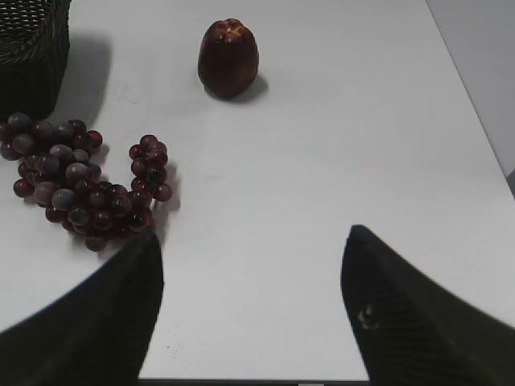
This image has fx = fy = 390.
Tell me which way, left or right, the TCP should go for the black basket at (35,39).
Left

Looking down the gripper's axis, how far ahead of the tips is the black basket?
Roughly 34 cm

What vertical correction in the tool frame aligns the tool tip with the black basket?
3 cm up

